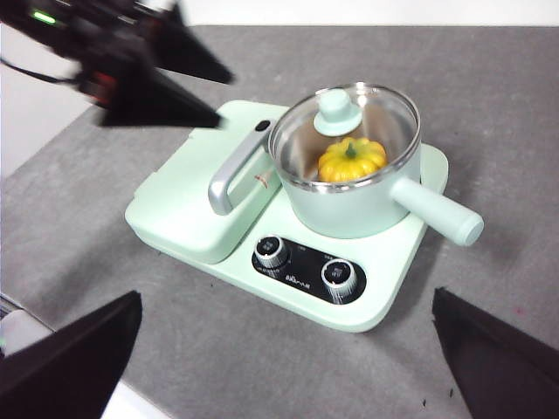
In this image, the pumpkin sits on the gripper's right.
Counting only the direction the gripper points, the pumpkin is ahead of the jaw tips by 0.32m.
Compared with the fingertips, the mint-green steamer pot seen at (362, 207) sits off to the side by 0.07m to the right.
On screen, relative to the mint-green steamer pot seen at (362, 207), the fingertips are lower.
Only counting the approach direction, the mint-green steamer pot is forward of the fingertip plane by 0.26m.
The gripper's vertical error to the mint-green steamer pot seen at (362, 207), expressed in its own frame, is 0.07m down.
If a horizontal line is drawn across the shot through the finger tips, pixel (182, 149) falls above it.
